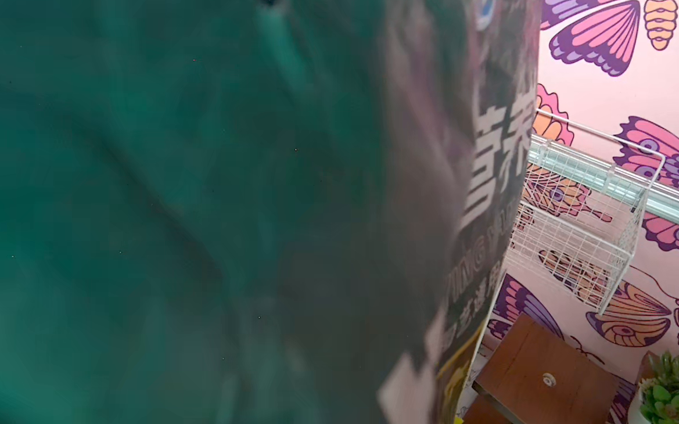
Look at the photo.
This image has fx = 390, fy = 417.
Question: Pixel x=647, y=31 and pixel x=645, y=246: how much farther off is the second one? No need to be exact. Answer in a sentence.
Answer: The camera's distance to pixel x=645, y=246 is greater than its distance to pixel x=647, y=31 by 96 mm.

Question: Pixel x=619, y=92 and pixel x=521, y=288: how much farther off is the second one? No need to be exact. Answer in a sentence.
Answer: The camera's distance to pixel x=521, y=288 is greater than its distance to pixel x=619, y=92 by 207 mm.

Question: How far would I have to move to get from pixel x=619, y=92 to pixel x=645, y=246 in a straight line? No need to be exact. Answer in a sentence.
Answer: Pixel x=619, y=92 and pixel x=645, y=246 sit about 208 mm from each other.

Question: How far is pixel x=543, y=146 from where the picture was taken? No need to be exact. Answer in a sentence.
Answer: The z-distance from the camera to pixel x=543, y=146 is 498 mm.

Question: Work out how far pixel x=521, y=288 is from pixel x=540, y=173. No need to be exact. Answer in a sentence.
Answer: The straight-line distance between pixel x=521, y=288 and pixel x=540, y=173 is 203 mm.

Question: Depth estimate for pixel x=535, y=326, please. No need to be exact. Answer in a sentence.
Answer: The depth of pixel x=535, y=326 is 571 mm.

